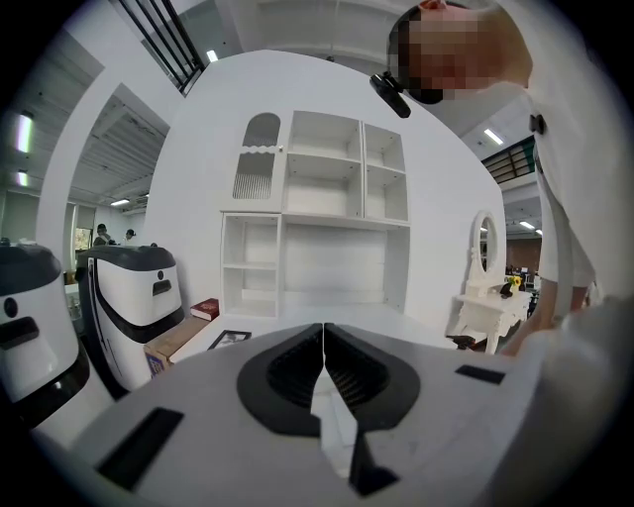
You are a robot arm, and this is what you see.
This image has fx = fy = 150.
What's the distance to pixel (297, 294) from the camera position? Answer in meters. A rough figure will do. About 0.91 meters.
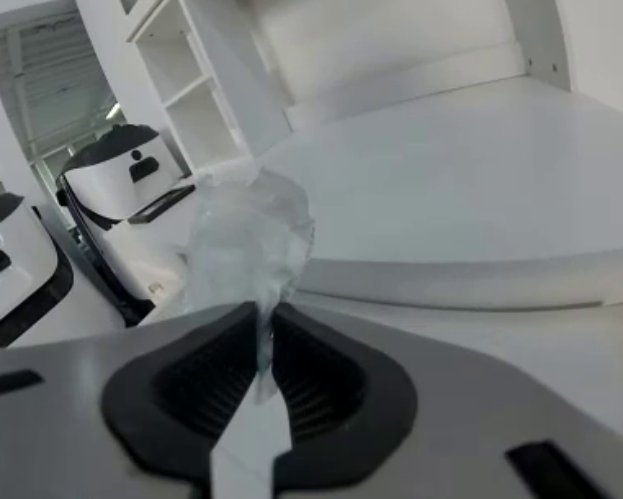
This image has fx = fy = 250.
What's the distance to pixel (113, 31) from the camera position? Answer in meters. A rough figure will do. About 0.79 meters.
